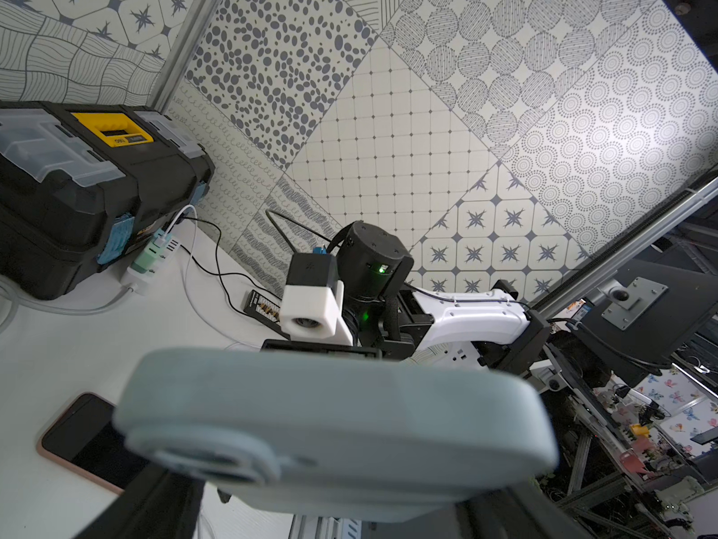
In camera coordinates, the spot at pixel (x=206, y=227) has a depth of 32 in.
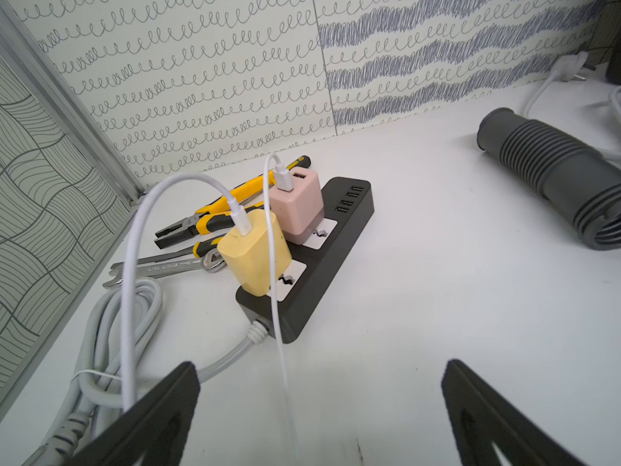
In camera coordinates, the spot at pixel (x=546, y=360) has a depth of 6 in.
